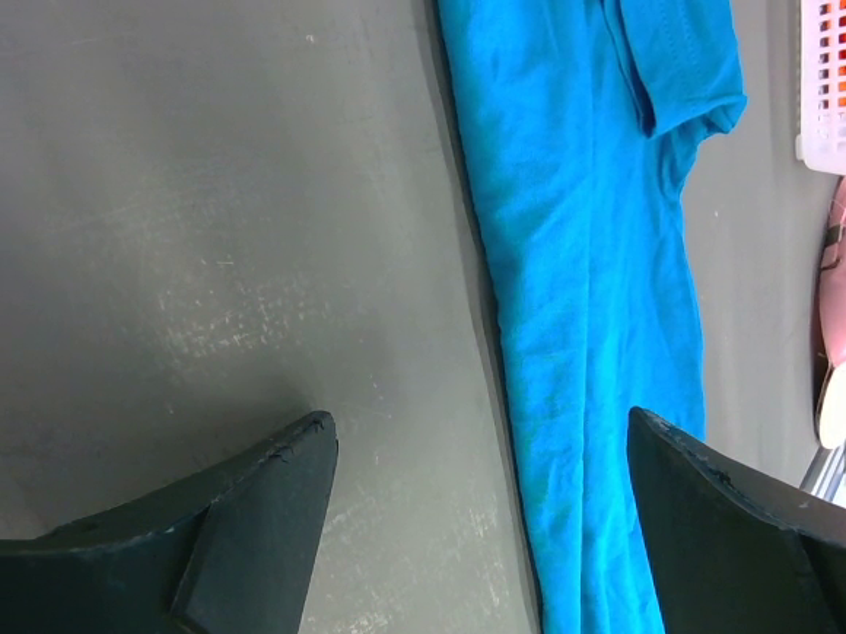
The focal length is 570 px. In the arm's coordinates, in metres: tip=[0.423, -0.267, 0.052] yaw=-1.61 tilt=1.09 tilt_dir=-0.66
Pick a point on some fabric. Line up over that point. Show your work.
Fabric: pixel (588, 101)
Spot straight below the gripper: (398, 410)
Offset right in the picture: about 0.064 m
Offset up in the picture: about 0.102 m
Picture right, in the arm's axes = (cos(yaw), sin(yaw)) = (cos(-1.61), sin(-1.61)) = (-0.039, -0.999)
Picture up, in the arm's axes = (-sin(yaw), cos(yaw)) = (0.999, -0.039)
Move = offset right * picture right + offset up * picture up = 0.064 * (-0.039, -0.999) + 0.102 * (0.999, -0.039) = (0.099, -0.068) m
Goal = tip + move = (0.423, -0.267) + (0.099, -0.068) = (0.522, -0.335) m
Distance to move = sqrt(0.099^2 + (-0.068)^2) = 0.120 m
Already lined up (within 0.02 m)? 0.120 >= 0.02, so no
